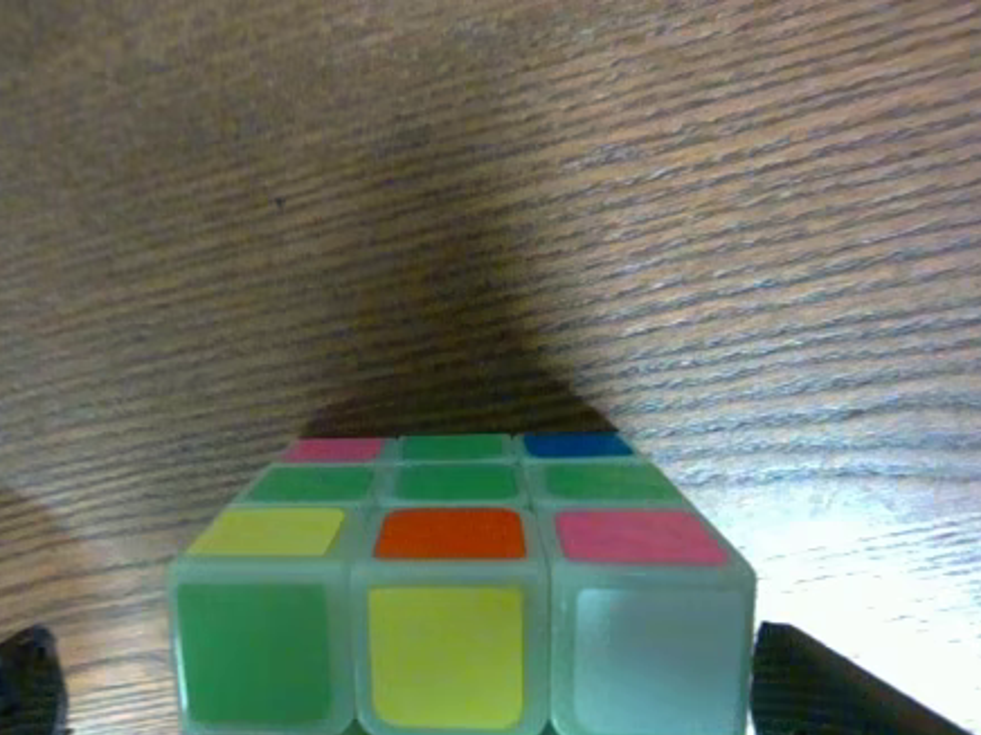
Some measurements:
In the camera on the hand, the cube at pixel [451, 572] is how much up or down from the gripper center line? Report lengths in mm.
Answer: up: 28 mm
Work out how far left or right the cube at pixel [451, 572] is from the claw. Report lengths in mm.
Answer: right: 6 mm
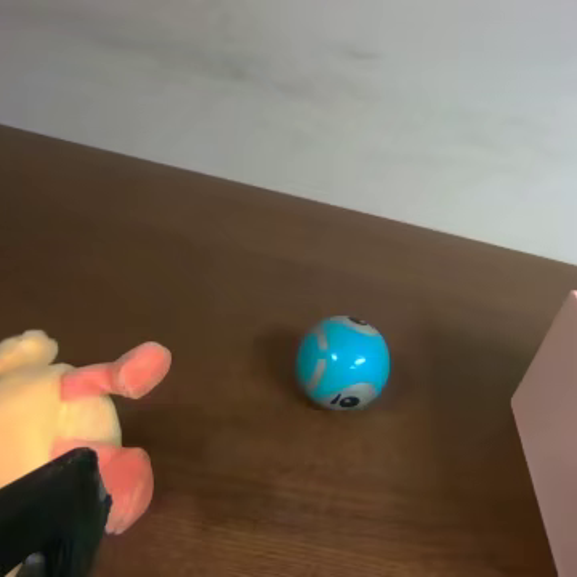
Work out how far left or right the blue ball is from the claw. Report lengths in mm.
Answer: left: 8 mm
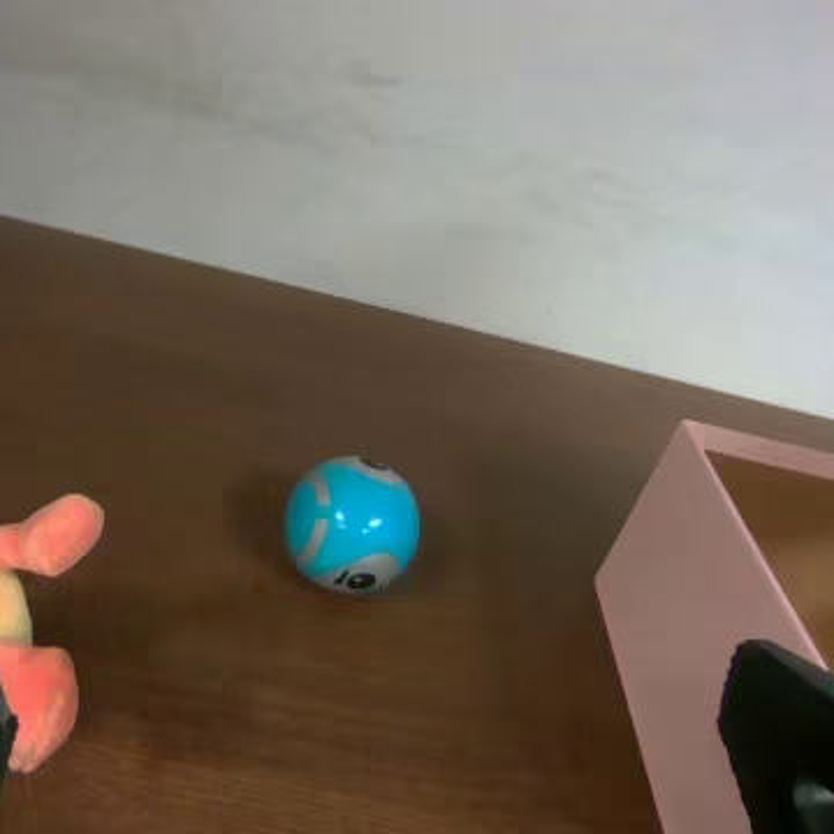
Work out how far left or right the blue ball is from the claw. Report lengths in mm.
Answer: left: 8 mm
